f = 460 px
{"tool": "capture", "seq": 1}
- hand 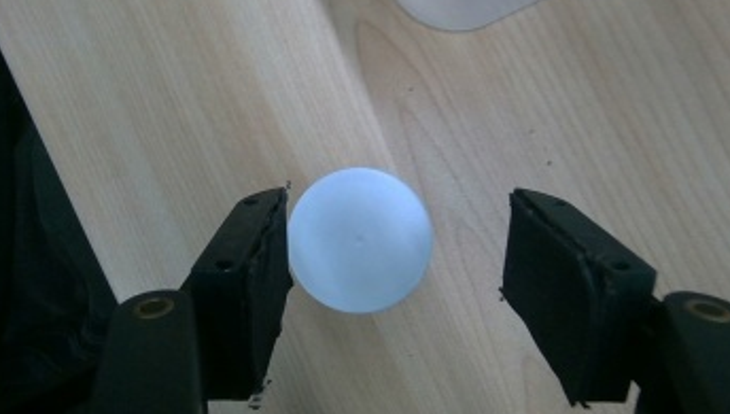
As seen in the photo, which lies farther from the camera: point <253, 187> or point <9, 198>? point <9, 198>
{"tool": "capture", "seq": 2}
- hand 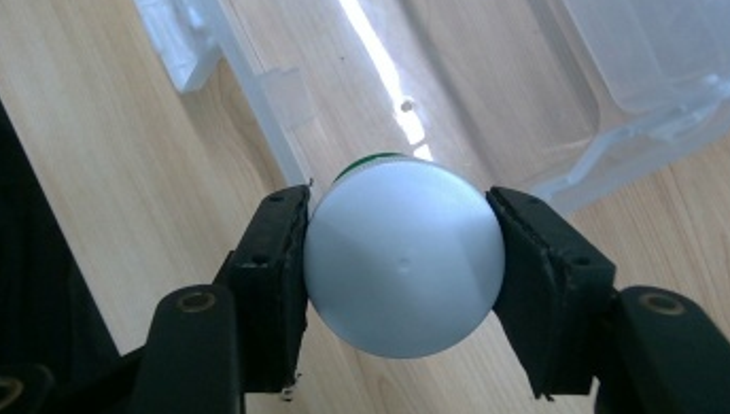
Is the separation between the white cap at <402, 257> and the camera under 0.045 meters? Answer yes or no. no
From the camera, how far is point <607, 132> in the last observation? 0.285 meters
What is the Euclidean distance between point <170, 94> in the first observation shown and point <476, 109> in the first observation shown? 0.121 meters
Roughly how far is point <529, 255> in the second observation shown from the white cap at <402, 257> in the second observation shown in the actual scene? 0.022 meters
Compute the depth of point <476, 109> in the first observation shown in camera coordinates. 0.183 meters
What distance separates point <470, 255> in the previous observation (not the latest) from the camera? 0.182 meters
